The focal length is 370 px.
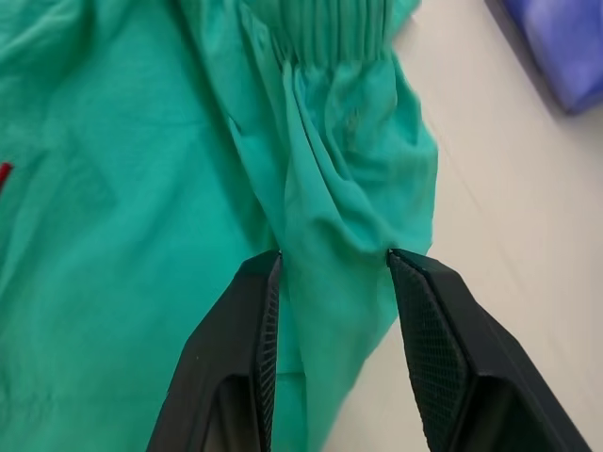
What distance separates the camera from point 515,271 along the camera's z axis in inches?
11.93

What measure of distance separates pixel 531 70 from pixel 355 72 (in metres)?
0.45

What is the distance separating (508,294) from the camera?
0.29 m

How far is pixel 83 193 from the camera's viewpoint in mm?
129

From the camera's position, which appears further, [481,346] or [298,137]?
[298,137]

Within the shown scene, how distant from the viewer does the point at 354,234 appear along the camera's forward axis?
0.10 m

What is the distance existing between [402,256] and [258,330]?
0.04m

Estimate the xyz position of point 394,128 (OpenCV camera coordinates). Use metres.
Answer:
(0.030, -0.030, 0.115)

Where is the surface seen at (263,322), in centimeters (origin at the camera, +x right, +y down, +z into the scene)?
(-0.6, 1.8, 6.9)

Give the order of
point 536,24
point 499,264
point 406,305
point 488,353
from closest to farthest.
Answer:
point 488,353
point 406,305
point 499,264
point 536,24

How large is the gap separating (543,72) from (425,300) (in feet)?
1.53

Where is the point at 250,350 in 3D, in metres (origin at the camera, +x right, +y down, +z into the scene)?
(-0.008, 0.021, 0.062)

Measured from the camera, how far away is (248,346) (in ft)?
0.21

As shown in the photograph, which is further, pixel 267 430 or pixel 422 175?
pixel 422 175

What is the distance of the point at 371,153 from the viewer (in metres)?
0.11

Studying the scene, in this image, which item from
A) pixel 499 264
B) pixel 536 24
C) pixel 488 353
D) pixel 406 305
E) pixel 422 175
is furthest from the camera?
pixel 536 24

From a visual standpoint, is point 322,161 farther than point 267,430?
Yes

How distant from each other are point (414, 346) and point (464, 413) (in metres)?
0.02

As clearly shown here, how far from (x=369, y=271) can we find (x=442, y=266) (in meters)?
0.02

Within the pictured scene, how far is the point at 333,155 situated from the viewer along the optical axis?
0.11 m

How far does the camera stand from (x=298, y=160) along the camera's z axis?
0.10 meters

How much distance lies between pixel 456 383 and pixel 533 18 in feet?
1.61

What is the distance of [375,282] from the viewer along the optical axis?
0.334 ft
